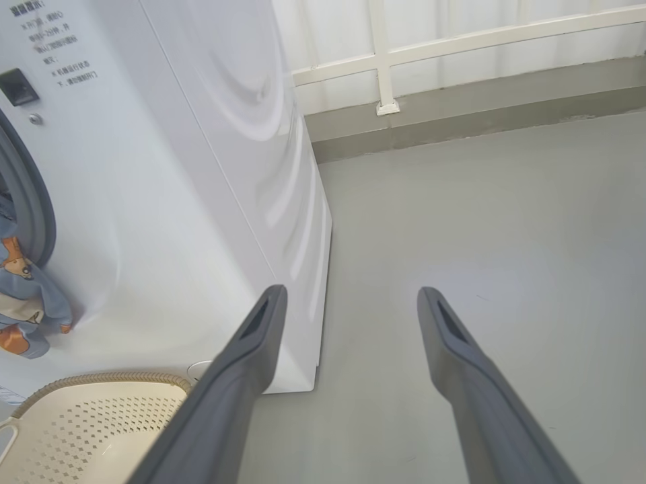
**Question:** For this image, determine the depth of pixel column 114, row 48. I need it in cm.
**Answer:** 18.4 cm

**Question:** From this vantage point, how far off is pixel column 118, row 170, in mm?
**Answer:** 232 mm

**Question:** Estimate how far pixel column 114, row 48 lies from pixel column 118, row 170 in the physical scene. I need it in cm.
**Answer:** 8.0 cm

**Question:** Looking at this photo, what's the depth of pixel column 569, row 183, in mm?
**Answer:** 641 mm

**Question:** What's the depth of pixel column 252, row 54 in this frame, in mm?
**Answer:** 371 mm

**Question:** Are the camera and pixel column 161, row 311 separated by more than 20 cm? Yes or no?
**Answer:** Yes

